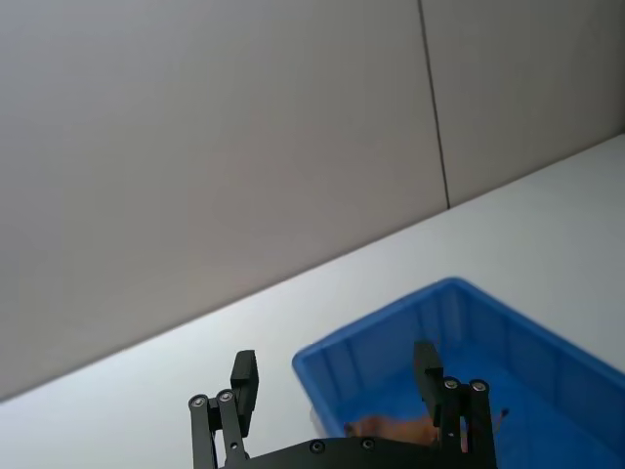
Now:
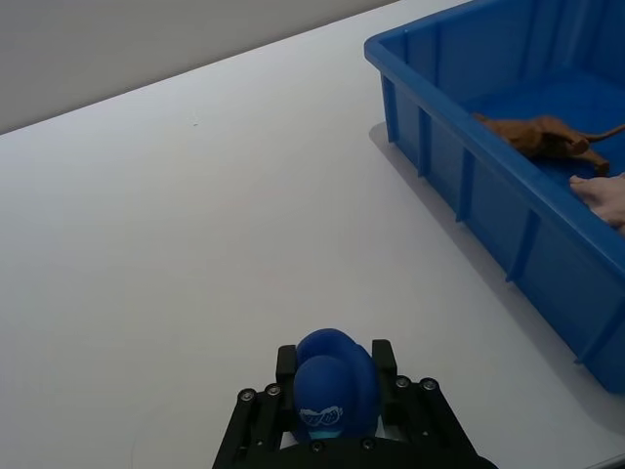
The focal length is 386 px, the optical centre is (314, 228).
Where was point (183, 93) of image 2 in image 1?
[159, 370]
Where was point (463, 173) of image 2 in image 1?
out of view
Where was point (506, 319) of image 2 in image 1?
out of view
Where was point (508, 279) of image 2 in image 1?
out of view
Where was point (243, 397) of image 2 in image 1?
on the gripper
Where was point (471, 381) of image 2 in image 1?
out of view
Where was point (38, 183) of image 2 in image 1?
out of view
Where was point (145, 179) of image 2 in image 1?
out of view
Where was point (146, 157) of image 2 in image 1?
[121, 454]
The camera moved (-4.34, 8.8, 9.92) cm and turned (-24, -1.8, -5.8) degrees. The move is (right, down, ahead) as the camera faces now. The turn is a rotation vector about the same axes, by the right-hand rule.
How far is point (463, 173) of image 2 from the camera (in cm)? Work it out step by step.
In image 1: out of view, so can't triangulate
Depth by eye ≈ 18.3 cm
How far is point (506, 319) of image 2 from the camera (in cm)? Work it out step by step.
In image 1: out of view, so can't triangulate
Depth by eye ≈ 17.5 cm
